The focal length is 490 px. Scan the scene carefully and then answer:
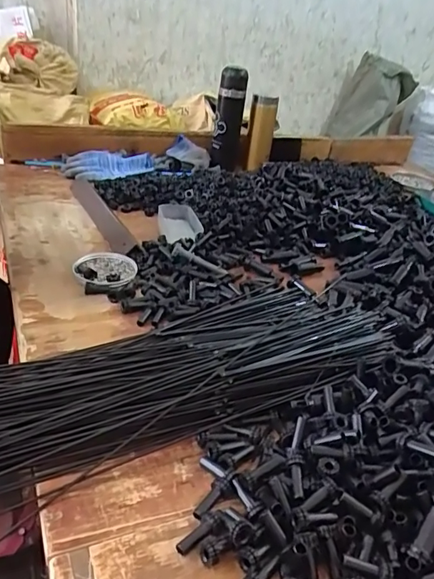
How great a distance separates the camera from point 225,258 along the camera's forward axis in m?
0.785

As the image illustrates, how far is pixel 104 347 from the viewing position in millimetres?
572

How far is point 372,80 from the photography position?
8.292 feet

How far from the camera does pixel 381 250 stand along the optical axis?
831mm

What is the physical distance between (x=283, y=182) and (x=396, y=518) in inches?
29.63

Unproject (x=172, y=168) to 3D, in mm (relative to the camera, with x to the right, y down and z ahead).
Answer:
(-102, -278, 1132)

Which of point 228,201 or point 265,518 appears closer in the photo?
point 265,518

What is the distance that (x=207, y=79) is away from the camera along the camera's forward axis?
262.2cm

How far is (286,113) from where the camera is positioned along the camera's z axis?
2.623 metres

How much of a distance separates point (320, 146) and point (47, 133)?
0.689 metres

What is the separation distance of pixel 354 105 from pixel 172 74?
0.994 m

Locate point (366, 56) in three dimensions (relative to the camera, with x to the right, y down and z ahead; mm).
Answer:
(770, -1202, 2530)

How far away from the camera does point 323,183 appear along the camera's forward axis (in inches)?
41.64

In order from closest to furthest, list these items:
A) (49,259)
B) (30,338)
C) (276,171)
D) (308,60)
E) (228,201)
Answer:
(30,338), (49,259), (228,201), (276,171), (308,60)

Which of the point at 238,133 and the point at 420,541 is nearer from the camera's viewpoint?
the point at 420,541

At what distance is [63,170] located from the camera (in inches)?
41.08

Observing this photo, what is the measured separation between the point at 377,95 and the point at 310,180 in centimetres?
179.1

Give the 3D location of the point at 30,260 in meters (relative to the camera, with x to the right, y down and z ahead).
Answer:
(-0.277, -0.043, 0.728)

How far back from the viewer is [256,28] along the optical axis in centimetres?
252.2

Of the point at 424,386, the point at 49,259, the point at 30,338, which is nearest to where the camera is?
the point at 424,386

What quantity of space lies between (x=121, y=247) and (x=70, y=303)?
150 millimetres
